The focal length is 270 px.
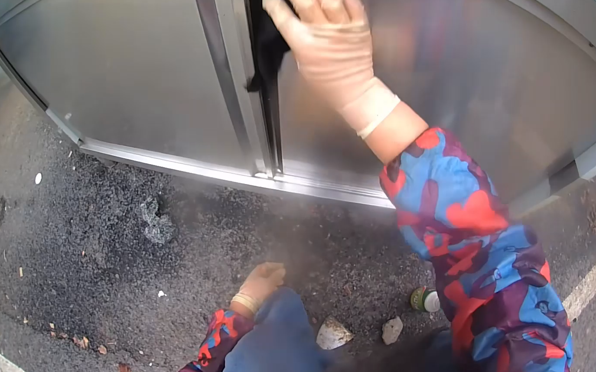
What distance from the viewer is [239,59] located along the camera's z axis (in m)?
0.298

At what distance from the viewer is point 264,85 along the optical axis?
13.44 inches

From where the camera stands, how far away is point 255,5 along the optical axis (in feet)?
0.758

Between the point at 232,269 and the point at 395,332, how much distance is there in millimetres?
512

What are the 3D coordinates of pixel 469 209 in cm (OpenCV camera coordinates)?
(16.7, 2.6, 21.9)

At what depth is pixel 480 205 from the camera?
0.710ft

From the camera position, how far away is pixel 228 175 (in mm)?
655

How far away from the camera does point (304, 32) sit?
8.18 inches

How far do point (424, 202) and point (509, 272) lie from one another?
0.376ft

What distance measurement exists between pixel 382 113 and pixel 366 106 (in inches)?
0.70

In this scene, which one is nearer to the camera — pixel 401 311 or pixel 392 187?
pixel 392 187

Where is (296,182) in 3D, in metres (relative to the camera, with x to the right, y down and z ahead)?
(-0.004, -0.009, 0.649)

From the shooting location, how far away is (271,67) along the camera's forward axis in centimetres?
30.7

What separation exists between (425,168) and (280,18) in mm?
200

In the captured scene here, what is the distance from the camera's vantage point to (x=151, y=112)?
889 millimetres

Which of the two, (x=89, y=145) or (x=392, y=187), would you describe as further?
(x=89, y=145)

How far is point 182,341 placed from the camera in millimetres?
662

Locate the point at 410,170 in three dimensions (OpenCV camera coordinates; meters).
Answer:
(0.109, -0.014, 0.241)

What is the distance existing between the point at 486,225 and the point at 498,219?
1.9cm

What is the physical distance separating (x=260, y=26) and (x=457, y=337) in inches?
15.44
